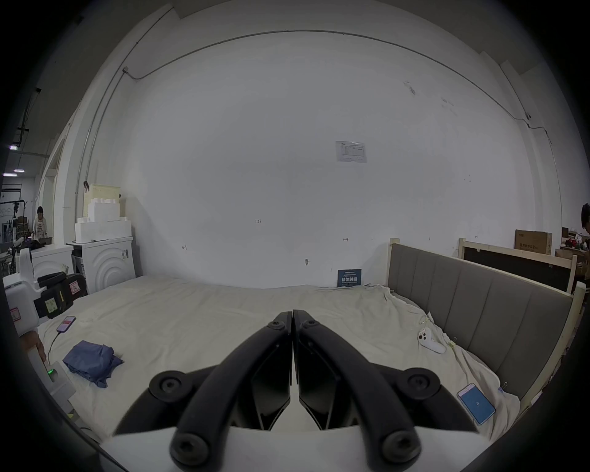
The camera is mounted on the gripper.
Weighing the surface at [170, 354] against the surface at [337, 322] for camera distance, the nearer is the surface at [170, 354].
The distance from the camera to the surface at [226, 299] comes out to 0.926 m.
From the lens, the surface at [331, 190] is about 1.160 m away.
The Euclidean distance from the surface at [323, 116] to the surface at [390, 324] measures 1.386 m.
